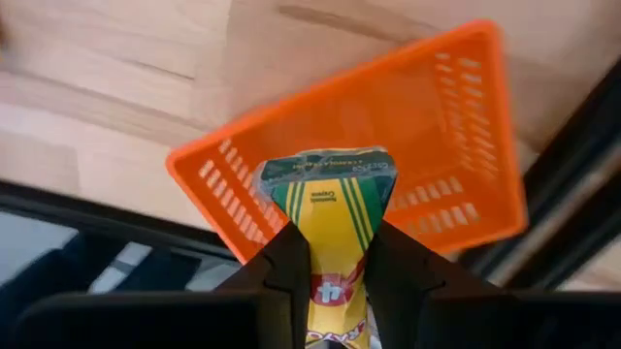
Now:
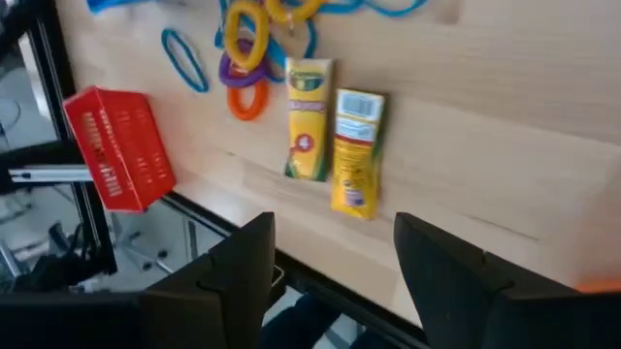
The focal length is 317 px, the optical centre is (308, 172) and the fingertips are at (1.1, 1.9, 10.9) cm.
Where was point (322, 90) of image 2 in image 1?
out of view
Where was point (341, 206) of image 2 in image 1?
out of view
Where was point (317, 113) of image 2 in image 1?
out of view
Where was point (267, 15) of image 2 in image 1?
out of view
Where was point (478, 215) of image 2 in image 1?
[135, 58]
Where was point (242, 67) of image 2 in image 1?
out of view
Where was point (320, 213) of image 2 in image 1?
out of view
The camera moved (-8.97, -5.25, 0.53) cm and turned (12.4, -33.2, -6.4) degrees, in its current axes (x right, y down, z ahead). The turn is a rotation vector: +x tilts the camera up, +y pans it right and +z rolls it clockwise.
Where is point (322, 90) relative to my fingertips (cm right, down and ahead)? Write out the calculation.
Same point in image 1: out of view, so can't triangulate
Depth by eye ≈ 23.1 cm
Right of the camera = (x − centre x) × depth / focal length = (322 − 308) × 23.1 / 317 = 1.0 cm
Down from the camera = (y − centre y) × depth / focal length = (90 − 172) × 23.1 / 317 = -6.0 cm
Offset = (right, down, depth) − fingertips = (1.0, -6.0, 23.1) − (1.1, 1.9, 10.9) = (-0.1, -7.9, 12.2) cm
Between the fingers? no
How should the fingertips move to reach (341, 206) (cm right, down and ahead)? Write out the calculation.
Same point in image 1: out of view, so can't triangulate
Depth by eye ≈ 24.3 cm
Right of the camera = (x − centre x) × depth / focal length = (341 − 308) × 24.3 / 317 = 2.5 cm
Down from the camera = (y − centre y) × depth / focal length = (206 − 172) × 24.3 / 317 = 2.6 cm
Offset = (right, down, depth) − fingertips = (2.5, 2.6, 24.3) − (1.1, 1.9, 10.9) = (1.4, 0.7, 13.4) cm
Between the fingers? no
